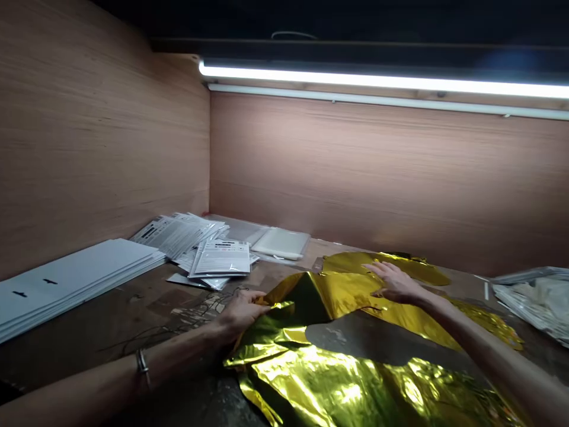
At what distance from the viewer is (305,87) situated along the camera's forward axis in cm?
46.8

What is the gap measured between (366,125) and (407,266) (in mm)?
583

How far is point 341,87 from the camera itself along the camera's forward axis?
17.79 inches

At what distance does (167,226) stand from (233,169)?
336 millimetres

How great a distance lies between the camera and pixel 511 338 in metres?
0.35

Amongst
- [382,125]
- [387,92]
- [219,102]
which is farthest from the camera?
[219,102]

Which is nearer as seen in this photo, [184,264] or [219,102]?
[184,264]

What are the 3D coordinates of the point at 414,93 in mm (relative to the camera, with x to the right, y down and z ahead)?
(307, -374, 419)

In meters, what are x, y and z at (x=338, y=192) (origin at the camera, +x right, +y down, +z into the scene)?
(0.180, -0.090, 0.607)

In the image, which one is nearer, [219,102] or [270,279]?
[270,279]

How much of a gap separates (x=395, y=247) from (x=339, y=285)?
1.106 feet

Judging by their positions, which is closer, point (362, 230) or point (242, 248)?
point (242, 248)

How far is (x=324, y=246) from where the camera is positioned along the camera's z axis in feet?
2.15

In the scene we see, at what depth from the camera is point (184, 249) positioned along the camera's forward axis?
0.50 m

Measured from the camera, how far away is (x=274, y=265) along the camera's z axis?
1.675 feet

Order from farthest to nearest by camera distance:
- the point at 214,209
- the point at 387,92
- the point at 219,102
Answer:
the point at 214,209, the point at 219,102, the point at 387,92

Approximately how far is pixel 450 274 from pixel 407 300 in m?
0.45

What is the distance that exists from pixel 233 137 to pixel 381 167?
49.1 centimetres

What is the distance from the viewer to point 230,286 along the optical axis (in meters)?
0.42

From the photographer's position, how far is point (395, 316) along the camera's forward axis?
376 millimetres

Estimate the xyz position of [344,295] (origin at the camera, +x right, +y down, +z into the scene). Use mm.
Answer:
(135, 246, 411)

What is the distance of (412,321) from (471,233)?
0.42m

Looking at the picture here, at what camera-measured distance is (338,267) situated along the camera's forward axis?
1.731 feet
